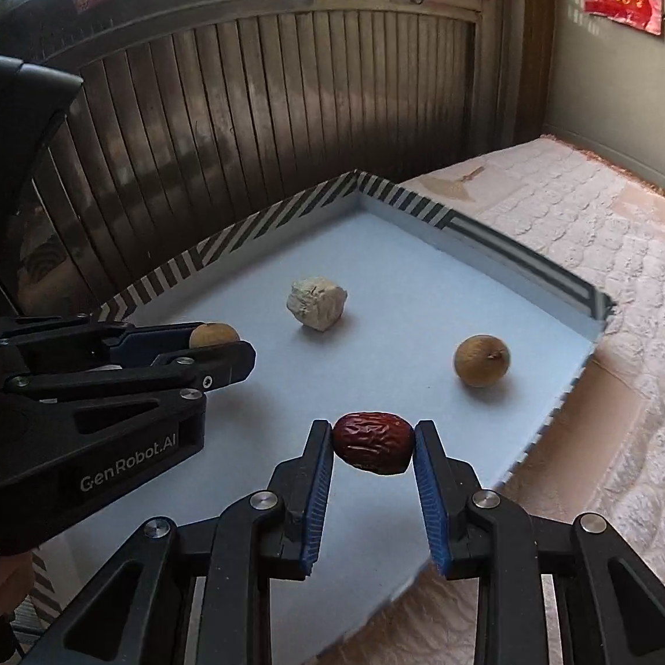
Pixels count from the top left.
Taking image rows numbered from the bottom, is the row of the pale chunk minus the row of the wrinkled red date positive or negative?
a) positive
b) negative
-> a) positive
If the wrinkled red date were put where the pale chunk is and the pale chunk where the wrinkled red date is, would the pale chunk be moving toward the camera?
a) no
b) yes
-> b) yes
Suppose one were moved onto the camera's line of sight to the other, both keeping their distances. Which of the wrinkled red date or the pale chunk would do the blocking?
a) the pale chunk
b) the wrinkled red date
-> b) the wrinkled red date
